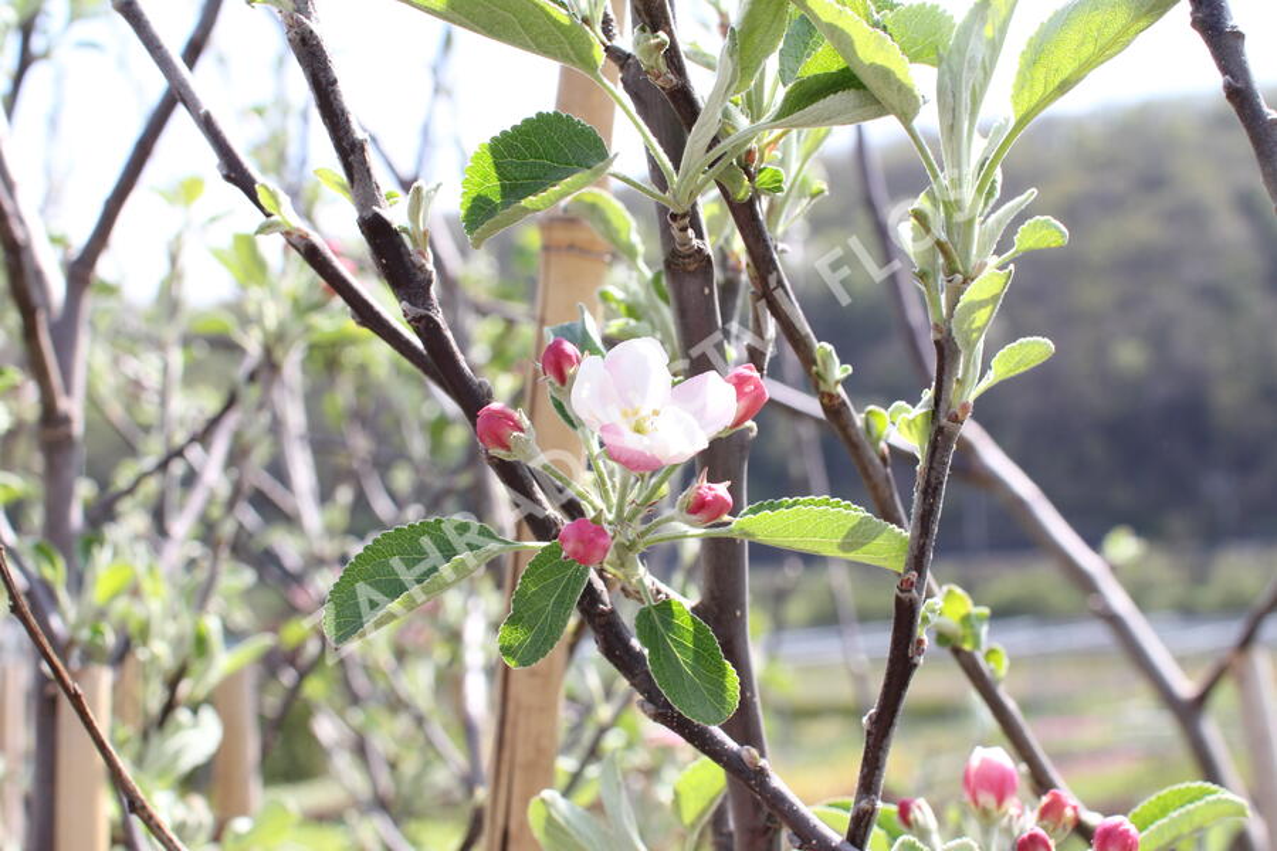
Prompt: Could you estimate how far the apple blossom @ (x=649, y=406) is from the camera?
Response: 43.5 centimeters

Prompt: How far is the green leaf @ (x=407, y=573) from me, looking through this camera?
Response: 43.3 centimeters

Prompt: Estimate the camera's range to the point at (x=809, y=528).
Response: 43.5 centimeters

